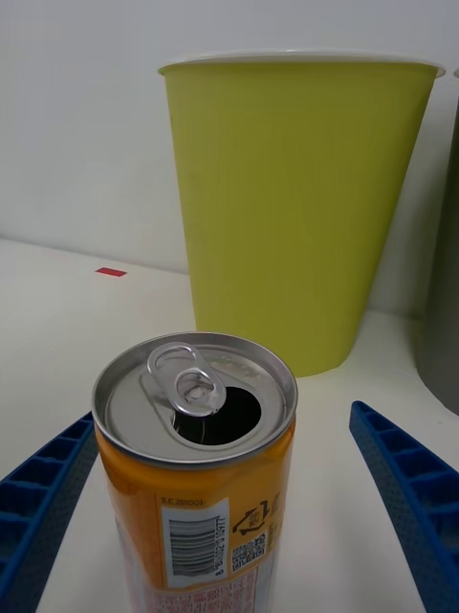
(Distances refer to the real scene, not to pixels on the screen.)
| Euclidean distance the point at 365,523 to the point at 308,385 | 12.2 centimeters |
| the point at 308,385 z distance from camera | 31.2 centimeters |
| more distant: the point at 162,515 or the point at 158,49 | the point at 158,49 |
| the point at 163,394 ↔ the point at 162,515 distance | 2.9 centimeters |
